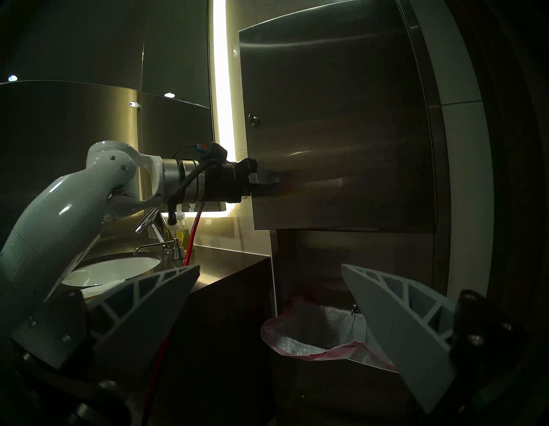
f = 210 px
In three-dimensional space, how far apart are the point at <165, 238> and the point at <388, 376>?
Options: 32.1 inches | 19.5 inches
32.1 inches
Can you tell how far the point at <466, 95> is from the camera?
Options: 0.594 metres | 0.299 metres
0.299 metres
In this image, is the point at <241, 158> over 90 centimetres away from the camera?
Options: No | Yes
No
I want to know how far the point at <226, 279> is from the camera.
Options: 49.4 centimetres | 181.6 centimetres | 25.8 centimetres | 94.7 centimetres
49.4 centimetres
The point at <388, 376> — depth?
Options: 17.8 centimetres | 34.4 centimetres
34.4 centimetres
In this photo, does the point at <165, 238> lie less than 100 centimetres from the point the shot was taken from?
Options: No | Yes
Yes
